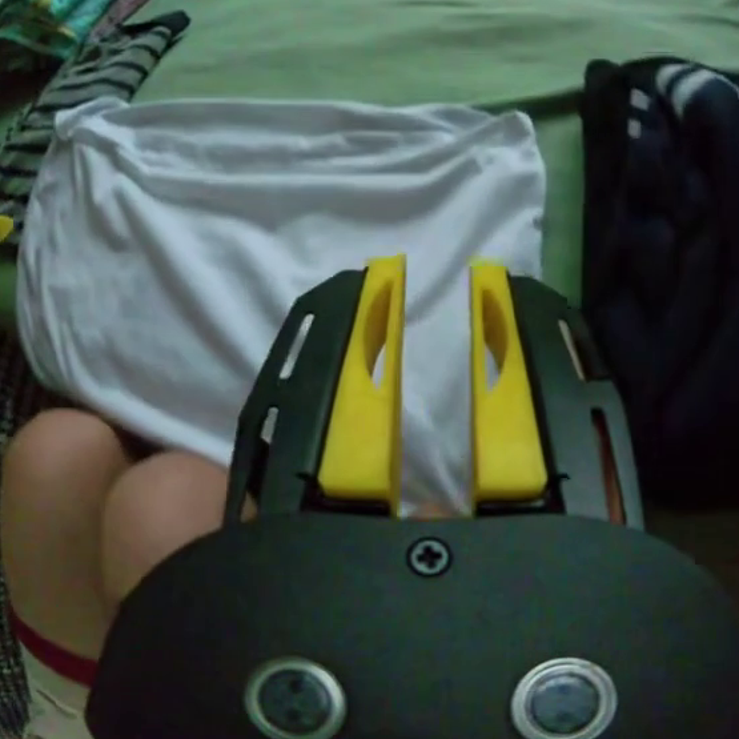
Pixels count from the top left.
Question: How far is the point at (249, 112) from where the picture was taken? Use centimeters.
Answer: about 31.7 cm

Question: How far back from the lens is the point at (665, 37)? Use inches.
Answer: about 10.5 in

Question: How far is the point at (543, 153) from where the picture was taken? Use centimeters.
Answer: about 26.5 cm

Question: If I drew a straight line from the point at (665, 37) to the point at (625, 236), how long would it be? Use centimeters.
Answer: about 48.7 cm

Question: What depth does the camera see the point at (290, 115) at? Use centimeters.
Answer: about 29.9 cm

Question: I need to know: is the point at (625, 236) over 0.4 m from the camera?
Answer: no

